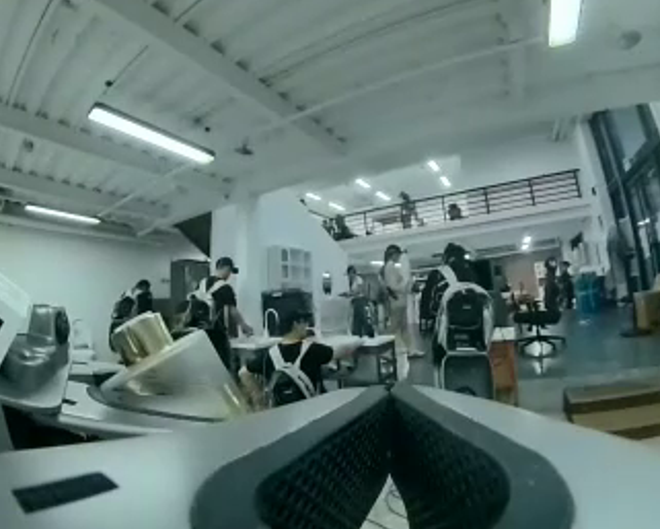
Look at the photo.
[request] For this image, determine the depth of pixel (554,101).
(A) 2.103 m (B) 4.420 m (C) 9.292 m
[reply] A
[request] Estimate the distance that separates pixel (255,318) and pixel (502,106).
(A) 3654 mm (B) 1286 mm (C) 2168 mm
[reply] A
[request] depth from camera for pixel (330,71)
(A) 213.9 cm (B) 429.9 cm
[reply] A
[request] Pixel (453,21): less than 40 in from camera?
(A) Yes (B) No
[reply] B
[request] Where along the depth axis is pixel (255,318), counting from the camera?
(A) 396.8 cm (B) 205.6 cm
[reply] A
